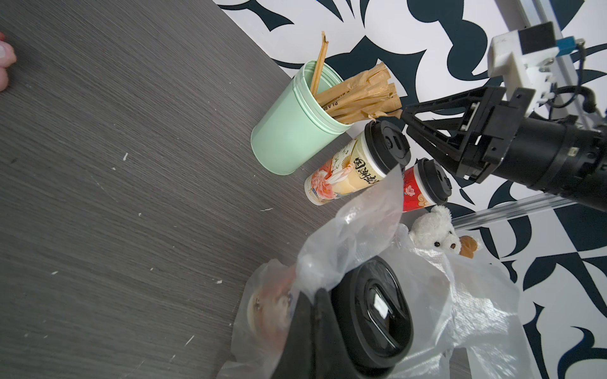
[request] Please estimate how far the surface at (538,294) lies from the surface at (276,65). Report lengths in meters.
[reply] About 0.911 m
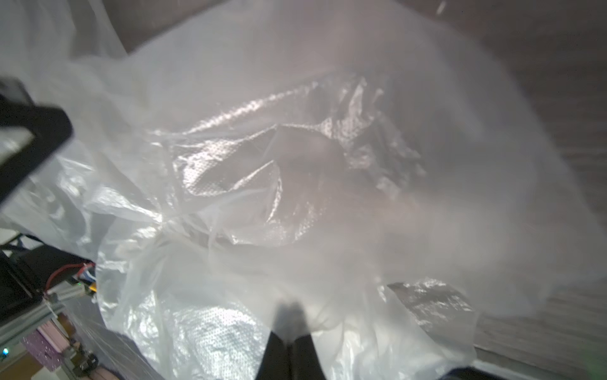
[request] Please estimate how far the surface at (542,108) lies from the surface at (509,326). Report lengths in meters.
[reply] About 0.122 m
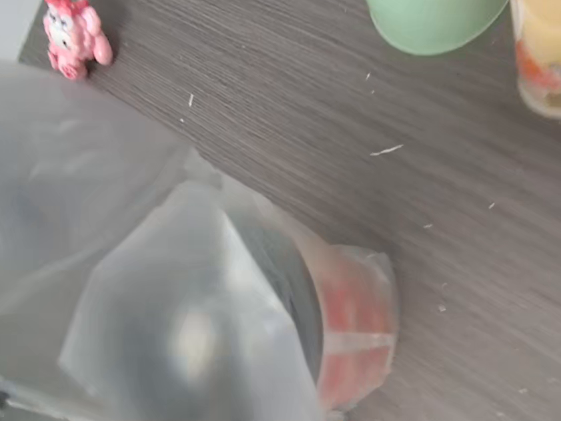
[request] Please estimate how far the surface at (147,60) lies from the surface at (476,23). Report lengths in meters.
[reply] About 0.294 m
